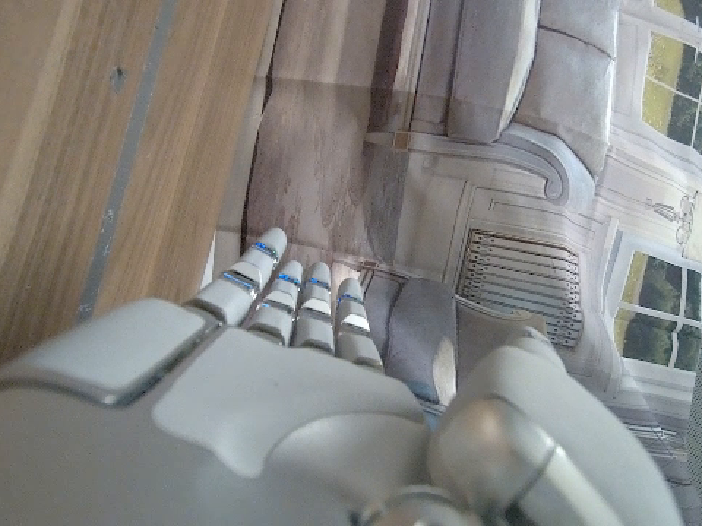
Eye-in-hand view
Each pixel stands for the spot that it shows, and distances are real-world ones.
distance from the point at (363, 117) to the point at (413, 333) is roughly 322 mm
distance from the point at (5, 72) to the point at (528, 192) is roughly 512 mm
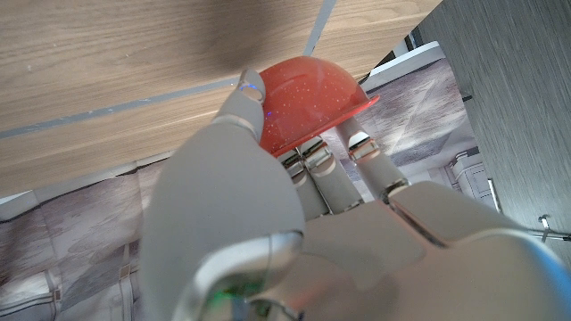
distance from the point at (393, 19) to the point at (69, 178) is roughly 759 mm
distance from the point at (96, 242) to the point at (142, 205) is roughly 129 mm
